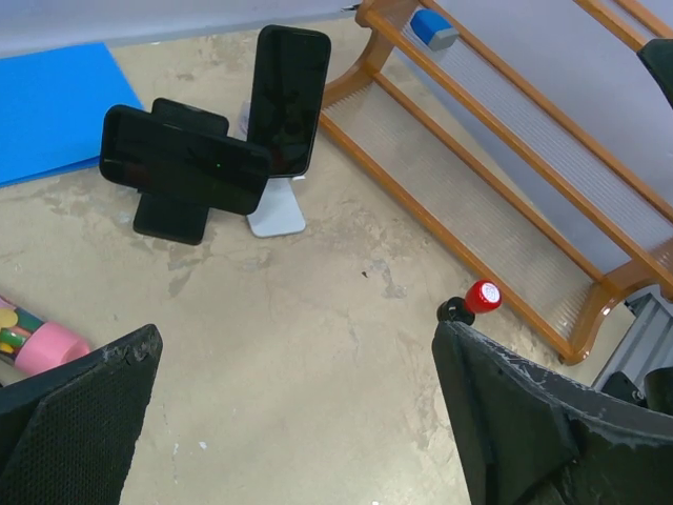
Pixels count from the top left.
1. Relative to the gripper's fingertips, what are the x, y and z of the phone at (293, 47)? Camera axes x right, y down, z forward; units millimeters.
(-26, -220, 273)
